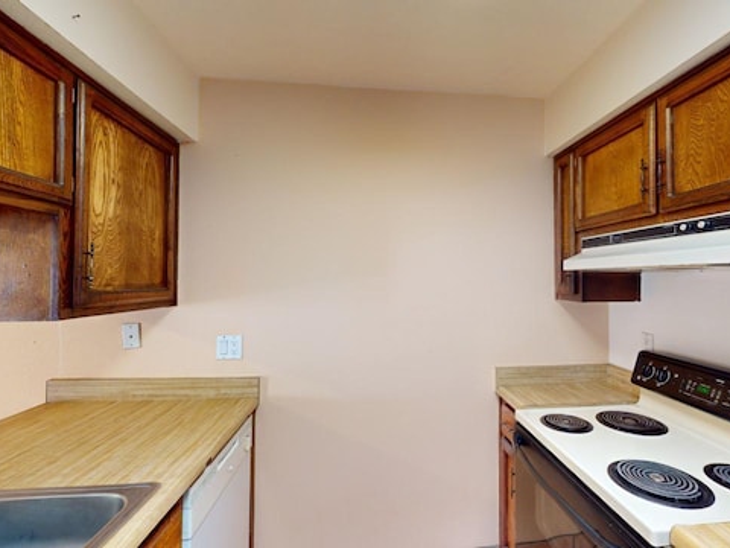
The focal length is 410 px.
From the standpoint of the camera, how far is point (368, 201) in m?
2.01

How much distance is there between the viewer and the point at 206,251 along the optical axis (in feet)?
6.66

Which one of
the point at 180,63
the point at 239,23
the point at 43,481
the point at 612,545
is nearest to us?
the point at 612,545

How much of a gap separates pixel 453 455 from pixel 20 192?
1.95m

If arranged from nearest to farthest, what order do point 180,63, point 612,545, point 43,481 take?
1. point 612,545
2. point 43,481
3. point 180,63

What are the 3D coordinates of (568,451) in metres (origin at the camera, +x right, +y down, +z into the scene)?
(0.67, 0.58, 1.26)

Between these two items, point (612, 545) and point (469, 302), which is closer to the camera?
point (612, 545)

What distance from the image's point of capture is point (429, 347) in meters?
2.01

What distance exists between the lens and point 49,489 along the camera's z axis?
120 cm

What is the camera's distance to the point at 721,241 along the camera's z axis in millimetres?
948

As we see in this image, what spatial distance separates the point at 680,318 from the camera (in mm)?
1564

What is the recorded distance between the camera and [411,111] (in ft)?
6.64

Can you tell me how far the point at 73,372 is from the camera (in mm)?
2021

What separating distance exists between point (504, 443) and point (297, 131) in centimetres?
181

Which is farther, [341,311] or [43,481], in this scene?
[341,311]

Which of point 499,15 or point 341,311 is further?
point 341,311

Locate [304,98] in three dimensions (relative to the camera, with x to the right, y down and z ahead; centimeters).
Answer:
(-28, -85, 203)

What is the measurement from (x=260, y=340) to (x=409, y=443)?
89 centimetres

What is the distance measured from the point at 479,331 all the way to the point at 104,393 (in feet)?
5.84

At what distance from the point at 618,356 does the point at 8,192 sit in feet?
8.02

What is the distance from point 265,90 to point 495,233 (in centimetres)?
133

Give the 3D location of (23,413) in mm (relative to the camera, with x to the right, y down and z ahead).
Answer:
(-1401, 580, 1871)

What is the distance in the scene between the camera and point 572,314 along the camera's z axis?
2031 mm
